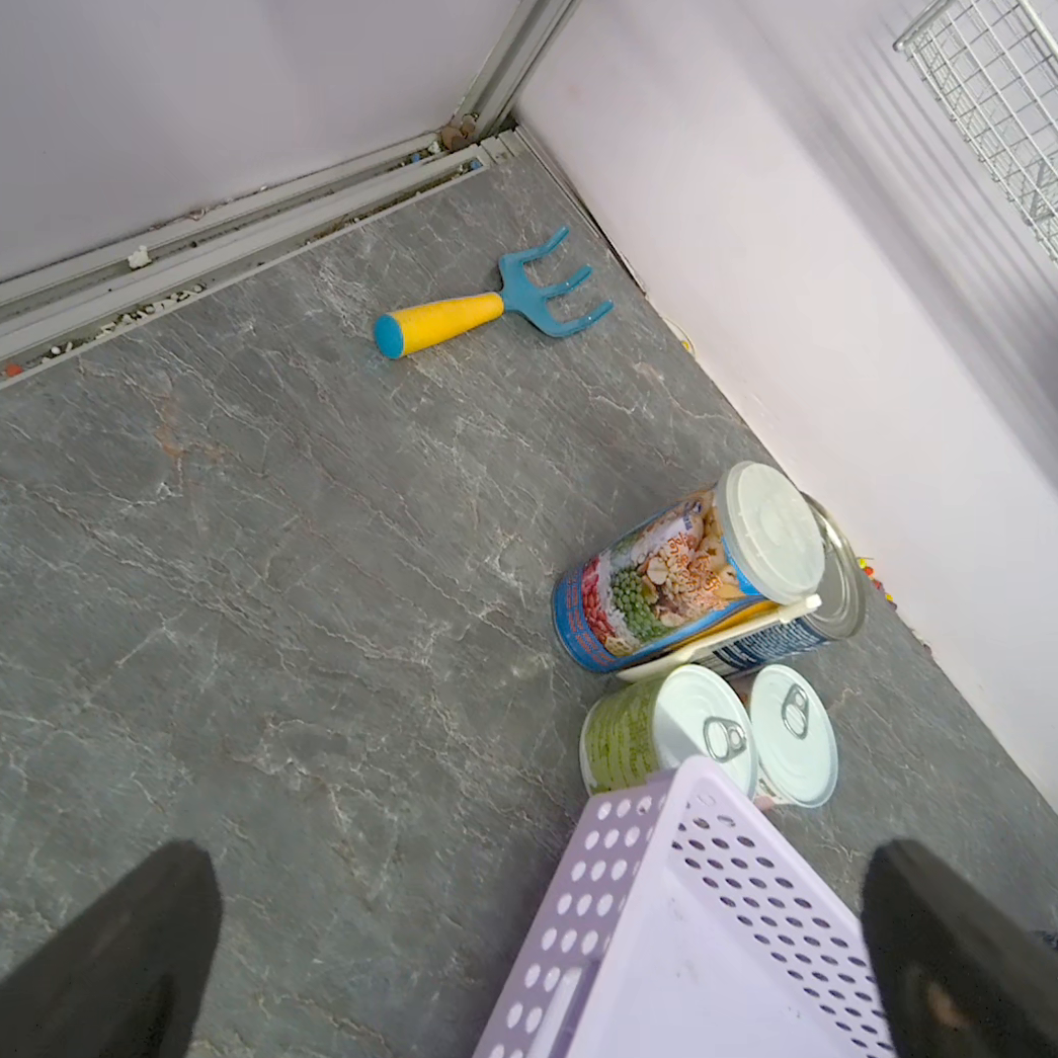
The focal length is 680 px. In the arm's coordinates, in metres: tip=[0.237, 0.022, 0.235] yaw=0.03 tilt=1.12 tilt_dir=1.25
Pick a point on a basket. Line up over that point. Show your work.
Basket: pixel (693, 985)
Where the gripper would land: (172, 908)
Offset right in the image: about 0.253 m
Offset up in the image: about -0.030 m
Image right, in the arm's axes = (cos(yaw), sin(yaw)) = (cos(0.03), sin(0.03)) = (1.000, 0.030)
Image up, in the arm's axes = (-sin(yaw), cos(yaw)) = (-0.030, 1.000)
Move = offset right * image right + offset up * image up = 0.253 * (1.000, 0.030) + (-0.030) * (-0.030, 1.000) = (0.254, -0.022) m
Target = tip + move = (0.237, 0.022) + (0.254, -0.022) = (0.491, 0.000) m
Length of the move = sqrt(0.254^2 + (-0.022)^2) = 0.255 m
Lined up already (within 0.02 m)? 0.255 >= 0.02, so no
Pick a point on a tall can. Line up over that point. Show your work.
Tall can: pixel (733, 551)
Where the gripper would land: (172, 908)
Offset right in the image: about 0.177 m
Offset up in the image: about 0.133 m
Image right, in the arm's axes = (cos(yaw), sin(yaw)) = (cos(0.03), sin(0.03)) = (1.000, 0.030)
Image up, in the arm's axes = (-sin(yaw), cos(yaw)) = (-0.030, 1.000)
Move = offset right * image right + offset up * image up = 0.177 * (1.000, 0.030) + 0.133 * (-0.030, 1.000) = (0.173, 0.138) m
Target = tip + move = (0.237, 0.022) + (0.173, 0.138) = (0.410, 0.160) m
Length of the move = sqrt(0.173^2 + 0.138^2) = 0.221 m
Lined up already (within 0.02 m)? 0.221 >= 0.02, so no
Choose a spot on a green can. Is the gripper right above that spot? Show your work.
Green can: pixel (678, 715)
Where the gripper would land: (172, 908)
Offset right in the image: about 0.219 m
Offset up in the image: about 0.086 m
Image right, in the arm's axes = (cos(yaw), sin(yaw)) = (cos(0.03), sin(0.03)) = (1.000, 0.030)
Image up, in the arm's axes = (-sin(yaw), cos(yaw)) = (-0.030, 1.000)
Move = offset right * image right + offset up * image up = 0.219 * (1.000, 0.030) + 0.086 * (-0.030, 1.000) = (0.216, 0.093) m
Target = tip + move = (0.237, 0.022) + (0.216, 0.093) = (0.453, 0.115) m
Length of the move = sqrt(0.216^2 + 0.093^2) = 0.235 m
Lined up (within 0.02 m)? 0.235 >= 0.02, so no
